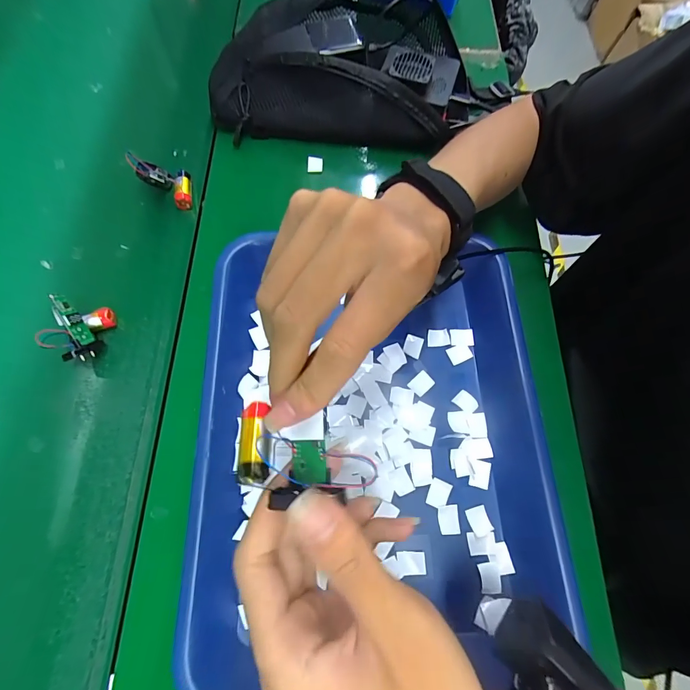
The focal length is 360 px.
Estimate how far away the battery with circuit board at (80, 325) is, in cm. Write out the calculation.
Edge pixels: (48, 298), (117, 321)
Actual size ≈ 5.9 cm
Size in the image = √((117 − 48)² + (321 − 298)²) = 73 px
Distance from the camera = focal length × actual size / size in the image = 360 × 5.9 / 73 = 29.1 cm
